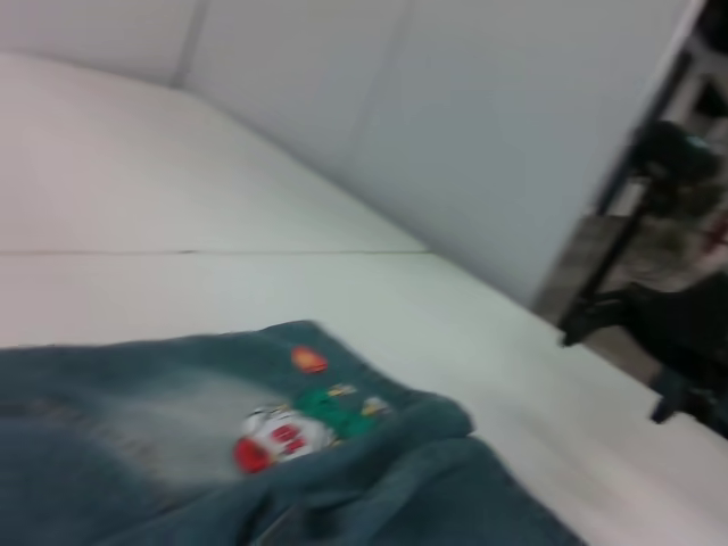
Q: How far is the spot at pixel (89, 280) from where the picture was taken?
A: 51.1 centimeters
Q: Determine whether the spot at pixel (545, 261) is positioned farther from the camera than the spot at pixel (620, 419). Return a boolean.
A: true
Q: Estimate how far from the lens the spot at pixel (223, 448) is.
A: 39.3 centimeters
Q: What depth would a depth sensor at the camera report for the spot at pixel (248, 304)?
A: 58.5 centimeters
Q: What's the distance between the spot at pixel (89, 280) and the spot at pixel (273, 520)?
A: 25.9 centimeters
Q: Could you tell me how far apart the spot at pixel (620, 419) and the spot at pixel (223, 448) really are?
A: 47.4 centimeters
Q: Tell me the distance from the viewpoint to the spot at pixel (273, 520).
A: 33.9 centimeters
